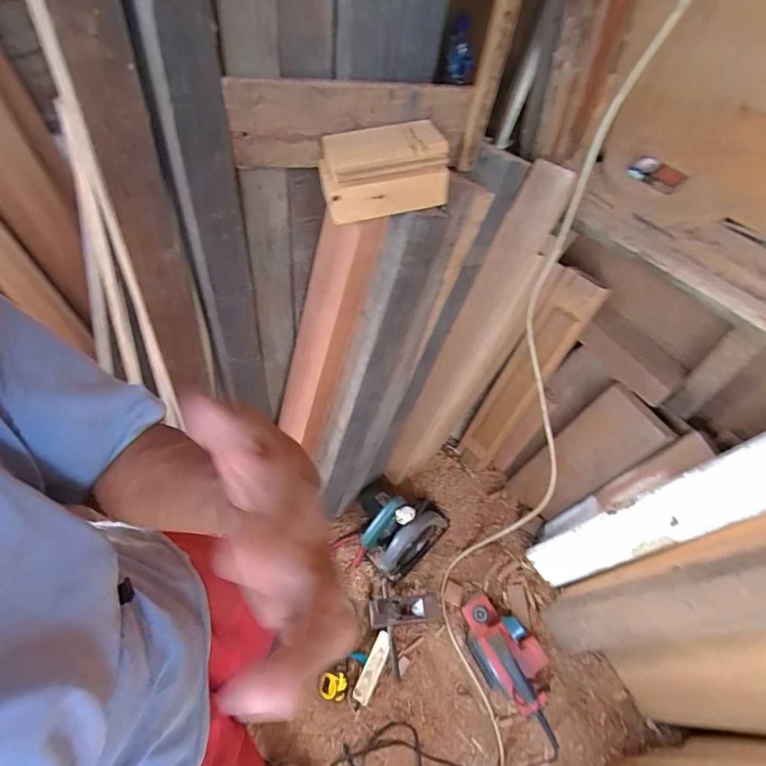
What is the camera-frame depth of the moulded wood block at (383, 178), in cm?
64.8
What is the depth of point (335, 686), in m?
1.048
